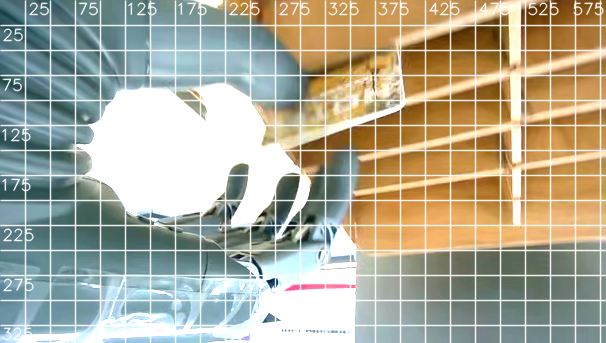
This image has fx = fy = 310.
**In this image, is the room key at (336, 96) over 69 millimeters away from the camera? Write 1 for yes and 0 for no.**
1

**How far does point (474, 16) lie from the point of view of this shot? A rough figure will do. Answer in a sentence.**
The image puts point (474, 16) at a depth of 96 millimeters.

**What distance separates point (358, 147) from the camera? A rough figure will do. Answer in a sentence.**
From the viewpoint of this photo, point (358, 147) is 153 millimeters away.

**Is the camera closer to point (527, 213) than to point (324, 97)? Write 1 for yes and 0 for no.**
0

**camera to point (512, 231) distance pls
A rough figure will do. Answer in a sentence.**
The depth of point (512, 231) is 172 millimeters.

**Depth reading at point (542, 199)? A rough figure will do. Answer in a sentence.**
Point (542, 199) sits 170 millimeters from the camera.

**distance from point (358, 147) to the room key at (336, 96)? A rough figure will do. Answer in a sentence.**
The vector from point (358, 147) to the room key at (336, 96) has a length of 51 millimeters.

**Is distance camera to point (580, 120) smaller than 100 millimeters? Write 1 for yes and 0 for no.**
0

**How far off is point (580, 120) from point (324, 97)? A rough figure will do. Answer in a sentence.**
The actual distance between point (324, 97) and point (580, 120) is close to 114 millimeters.

